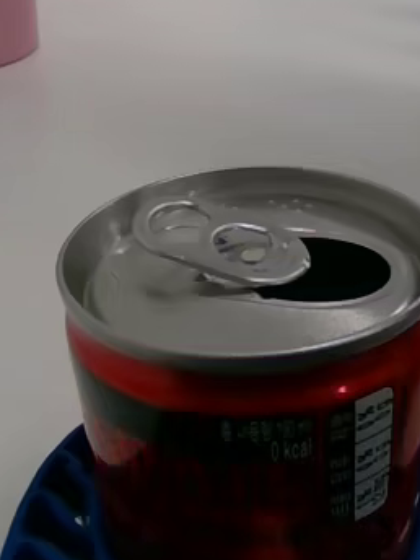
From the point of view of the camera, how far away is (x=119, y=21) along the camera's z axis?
539 millimetres

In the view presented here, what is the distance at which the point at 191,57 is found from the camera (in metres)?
0.468

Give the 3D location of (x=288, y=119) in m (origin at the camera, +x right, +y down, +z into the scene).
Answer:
(0.048, -0.098, 0.382)

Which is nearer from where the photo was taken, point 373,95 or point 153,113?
point 153,113

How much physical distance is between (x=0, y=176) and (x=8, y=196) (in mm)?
20

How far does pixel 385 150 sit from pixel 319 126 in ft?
0.149

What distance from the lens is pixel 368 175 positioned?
12.77 inches

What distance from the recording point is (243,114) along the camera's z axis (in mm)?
385

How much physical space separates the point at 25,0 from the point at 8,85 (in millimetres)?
73

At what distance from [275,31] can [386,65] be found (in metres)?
0.113

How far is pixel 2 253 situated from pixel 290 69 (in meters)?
0.280

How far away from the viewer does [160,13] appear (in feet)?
1.853

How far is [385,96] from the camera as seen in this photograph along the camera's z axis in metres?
0.422

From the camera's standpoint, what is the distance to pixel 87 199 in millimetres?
297

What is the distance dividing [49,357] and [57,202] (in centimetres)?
10.1

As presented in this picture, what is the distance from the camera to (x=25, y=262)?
0.258 m

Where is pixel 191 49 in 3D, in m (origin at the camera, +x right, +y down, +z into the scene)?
(-0.015, -0.180, 0.487)

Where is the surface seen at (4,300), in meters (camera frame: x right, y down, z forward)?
(-0.073, 0.007, 0.239)

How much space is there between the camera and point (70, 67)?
17.34 inches
